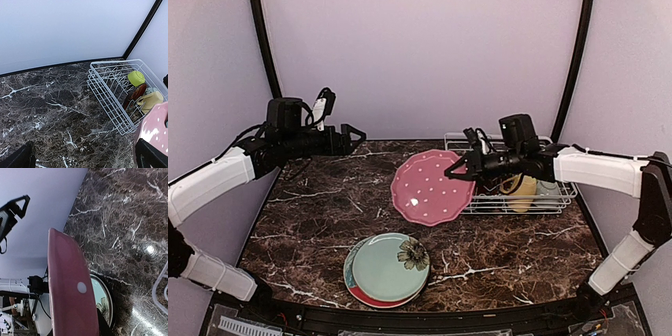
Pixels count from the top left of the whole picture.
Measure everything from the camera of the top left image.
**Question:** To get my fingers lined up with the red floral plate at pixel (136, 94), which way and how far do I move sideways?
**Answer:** Right: 20.7 centimeters

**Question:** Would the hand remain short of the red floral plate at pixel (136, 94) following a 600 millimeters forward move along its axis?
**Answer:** No

